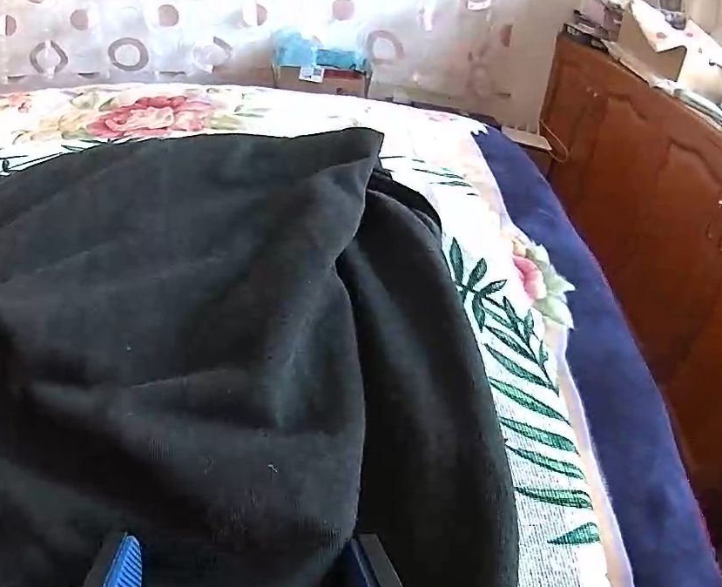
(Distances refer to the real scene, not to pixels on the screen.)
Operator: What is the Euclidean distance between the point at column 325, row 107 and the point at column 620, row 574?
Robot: About 109.7 cm.
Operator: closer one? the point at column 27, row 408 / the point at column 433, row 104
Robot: The point at column 27, row 408 is nearer the lens.
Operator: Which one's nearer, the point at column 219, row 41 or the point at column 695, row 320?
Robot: The closer one is the point at column 695, row 320.
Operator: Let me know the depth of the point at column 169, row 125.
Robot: About 105.4 cm.
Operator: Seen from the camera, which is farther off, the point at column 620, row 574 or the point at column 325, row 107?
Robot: The point at column 325, row 107 is further.
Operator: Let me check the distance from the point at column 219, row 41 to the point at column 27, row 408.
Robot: Approximately 188.1 cm.
